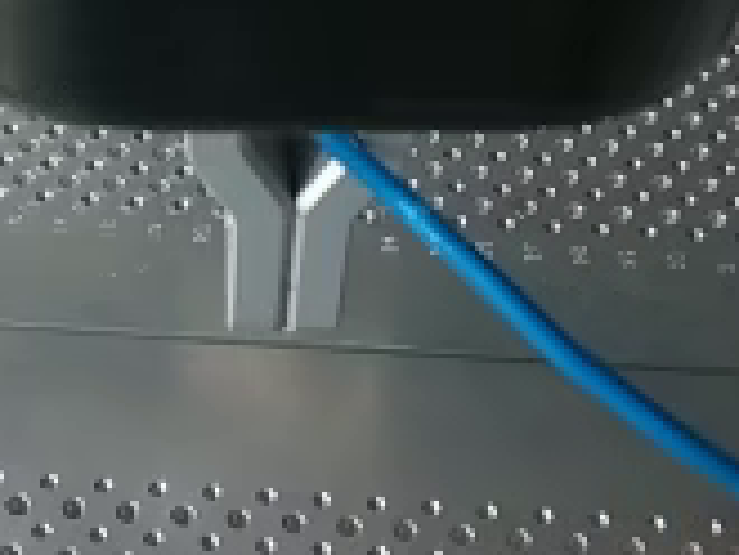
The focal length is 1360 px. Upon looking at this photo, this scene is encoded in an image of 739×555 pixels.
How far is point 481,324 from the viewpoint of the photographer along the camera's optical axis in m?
0.56

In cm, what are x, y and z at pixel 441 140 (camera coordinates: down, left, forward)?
(-6.2, -3.2, 62.5)

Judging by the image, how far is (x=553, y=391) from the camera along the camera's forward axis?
54.5 cm

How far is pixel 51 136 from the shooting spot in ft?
1.97

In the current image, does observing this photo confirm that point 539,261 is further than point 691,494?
Yes

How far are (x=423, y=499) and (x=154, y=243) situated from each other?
0.16 m

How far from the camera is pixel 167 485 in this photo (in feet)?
1.63

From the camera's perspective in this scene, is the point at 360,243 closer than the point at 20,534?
No

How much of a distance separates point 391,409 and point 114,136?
0.597ft

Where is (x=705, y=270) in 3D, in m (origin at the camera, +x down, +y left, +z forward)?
(-0.003, -0.139, 0.594)

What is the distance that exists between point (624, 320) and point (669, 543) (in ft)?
0.33

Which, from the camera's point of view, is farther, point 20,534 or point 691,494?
point 691,494

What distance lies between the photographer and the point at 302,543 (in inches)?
19.23

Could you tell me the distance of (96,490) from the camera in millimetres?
491

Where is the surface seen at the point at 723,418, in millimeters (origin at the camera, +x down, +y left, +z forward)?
(54, -134, 549)

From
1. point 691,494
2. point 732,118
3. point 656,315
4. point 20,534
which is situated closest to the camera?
point 20,534

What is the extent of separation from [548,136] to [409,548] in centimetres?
22.3

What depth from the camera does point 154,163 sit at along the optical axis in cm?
59.5

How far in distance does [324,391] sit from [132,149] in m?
0.15

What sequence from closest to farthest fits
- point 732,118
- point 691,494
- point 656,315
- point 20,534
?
point 20,534, point 691,494, point 656,315, point 732,118

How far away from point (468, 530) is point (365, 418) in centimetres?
5.7

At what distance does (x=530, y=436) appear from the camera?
53.1 centimetres

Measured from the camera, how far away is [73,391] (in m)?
0.52
